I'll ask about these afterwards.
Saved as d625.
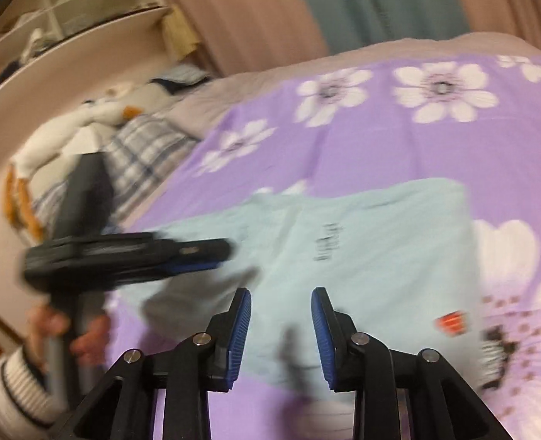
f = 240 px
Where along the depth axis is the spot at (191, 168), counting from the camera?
about 71.7 cm
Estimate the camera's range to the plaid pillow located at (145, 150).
about 81.8 cm
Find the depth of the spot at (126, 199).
about 74.4 cm
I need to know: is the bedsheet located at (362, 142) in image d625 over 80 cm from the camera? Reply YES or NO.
NO
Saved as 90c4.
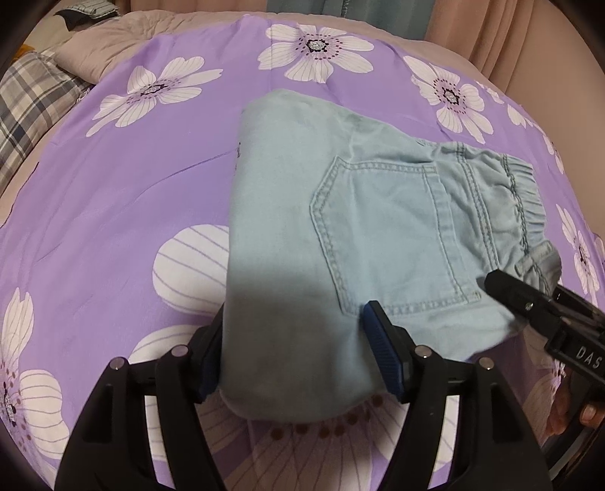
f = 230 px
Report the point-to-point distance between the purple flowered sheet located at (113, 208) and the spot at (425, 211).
about 24.4 cm
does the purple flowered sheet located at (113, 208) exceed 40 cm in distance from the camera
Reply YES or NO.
NO
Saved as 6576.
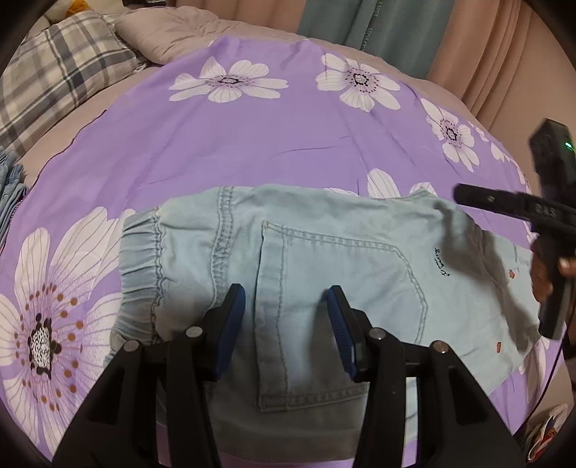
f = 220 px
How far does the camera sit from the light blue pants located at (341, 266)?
about 13.1 cm
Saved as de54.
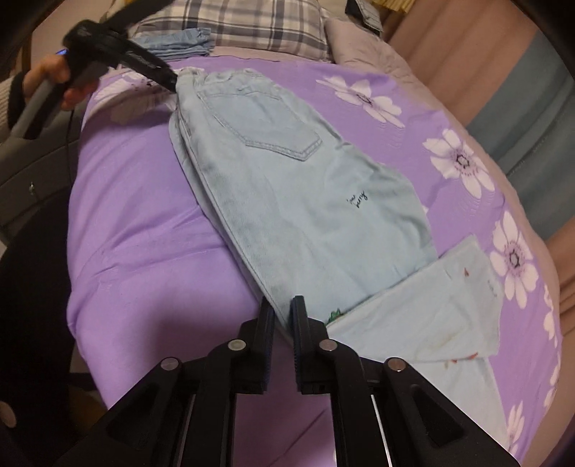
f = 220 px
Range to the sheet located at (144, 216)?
about 12.9 cm
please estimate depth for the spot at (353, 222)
about 17.8 cm
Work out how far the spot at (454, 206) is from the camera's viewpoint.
about 32.9 cm
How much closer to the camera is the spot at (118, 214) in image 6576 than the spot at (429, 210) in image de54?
13.6 cm
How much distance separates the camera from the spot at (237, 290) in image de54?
about 12.9 cm
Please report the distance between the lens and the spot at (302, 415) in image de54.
about 10.2 cm
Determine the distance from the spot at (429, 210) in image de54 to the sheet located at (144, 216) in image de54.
about 34.2 cm
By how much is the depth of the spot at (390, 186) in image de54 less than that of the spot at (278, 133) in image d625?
39.9 cm
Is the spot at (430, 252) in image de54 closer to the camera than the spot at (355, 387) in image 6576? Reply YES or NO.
NO
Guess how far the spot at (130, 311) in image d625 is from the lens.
about 29.7 cm
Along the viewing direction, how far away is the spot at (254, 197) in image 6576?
about 14.1 cm
